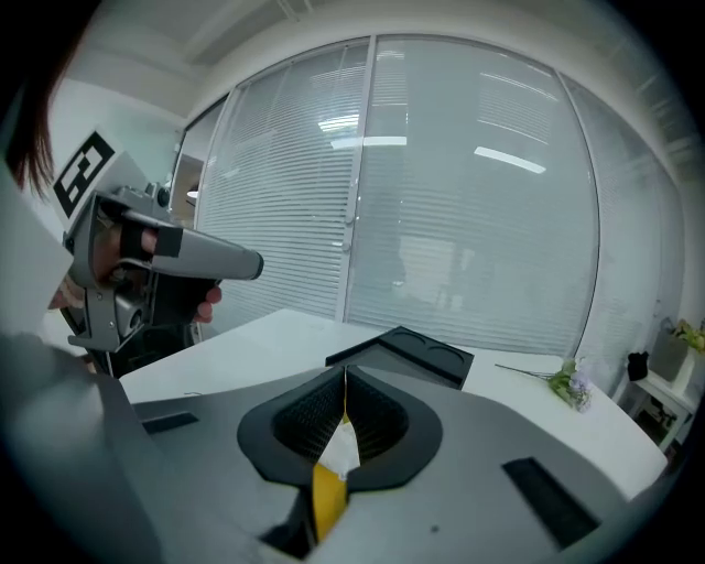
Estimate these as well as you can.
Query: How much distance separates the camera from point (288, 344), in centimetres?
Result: 41.8 cm
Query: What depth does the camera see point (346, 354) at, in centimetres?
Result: 30.2 cm
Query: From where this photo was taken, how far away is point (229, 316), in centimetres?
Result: 80.6 cm
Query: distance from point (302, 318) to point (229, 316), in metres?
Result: 0.555 m
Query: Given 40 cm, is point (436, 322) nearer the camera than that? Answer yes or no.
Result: no
